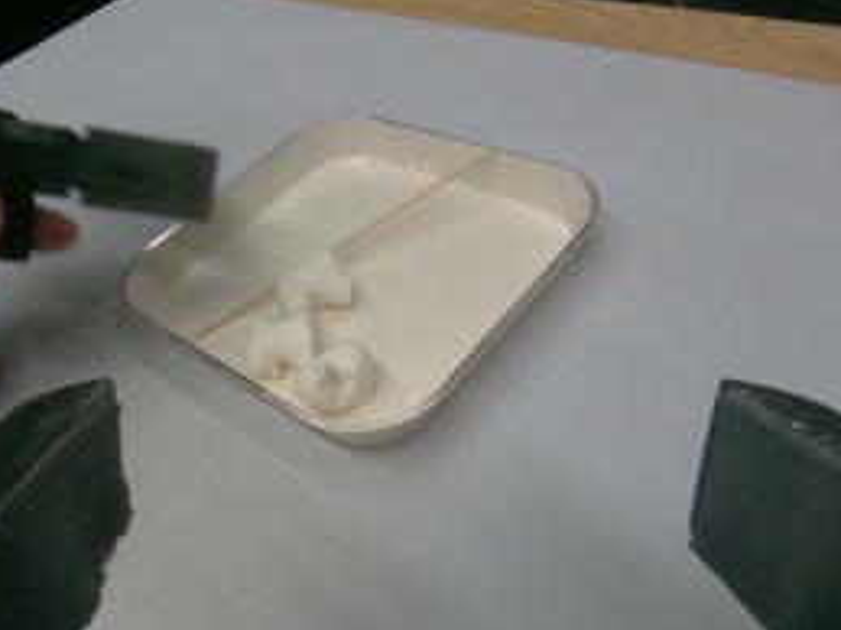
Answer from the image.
Operator: how wide would u say the white marshmallow near (336, 378) is
Use cm. Just the number.
Robot: 2.6
Operator: Give me the depth of the tray. Use cm. Just the number.
Robot: 29.5
Operator: how far away is the thin wooden skewer from the camera in this shot
Use cm. Just the number.
Robot: 31.1
Operator: Need depth of the white marshmallow near (336, 378) from the camera. Use cm. Just the number.
Robot: 24.1
